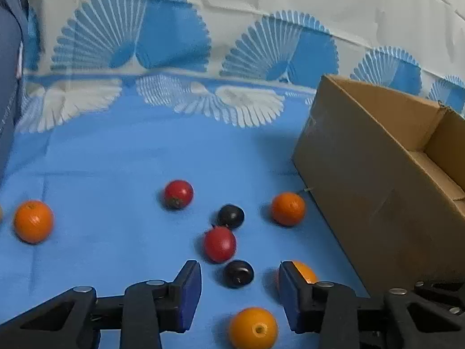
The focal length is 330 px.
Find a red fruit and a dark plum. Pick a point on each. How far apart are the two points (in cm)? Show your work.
Red fruit: at (220, 244), depth ≈ 30.4 cm
Dark plum: at (238, 273), depth ≈ 28.6 cm
Offset across the image ≈ 2.9 cm
Depth offset = 30.4 − 28.6 = 1.8 cm
Straight-line distance = √(offset across the image² + depth offset²) = √(2.9² + 1.8²) = 3.4 cm
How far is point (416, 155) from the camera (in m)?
0.546
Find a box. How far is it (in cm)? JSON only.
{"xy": [408, 202], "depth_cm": 27.9}
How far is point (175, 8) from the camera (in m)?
0.501
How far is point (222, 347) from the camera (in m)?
0.242
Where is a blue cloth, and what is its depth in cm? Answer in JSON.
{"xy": [94, 180], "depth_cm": 34.8}
